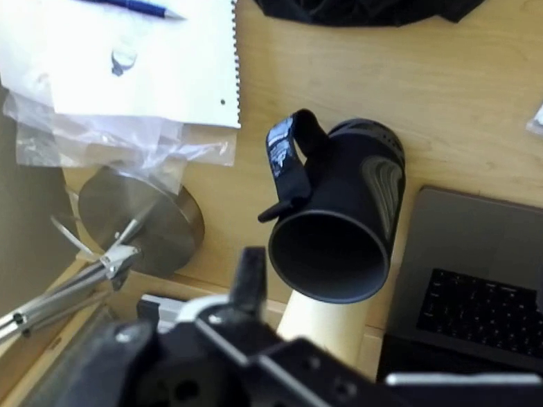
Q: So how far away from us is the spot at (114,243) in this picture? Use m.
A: 0.658 m
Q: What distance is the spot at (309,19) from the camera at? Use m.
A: 0.475 m
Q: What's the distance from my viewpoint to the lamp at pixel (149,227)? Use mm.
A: 686 mm
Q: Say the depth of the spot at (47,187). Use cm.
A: 113.8 cm
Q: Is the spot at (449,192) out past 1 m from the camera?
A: no
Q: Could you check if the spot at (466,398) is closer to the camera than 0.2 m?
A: yes
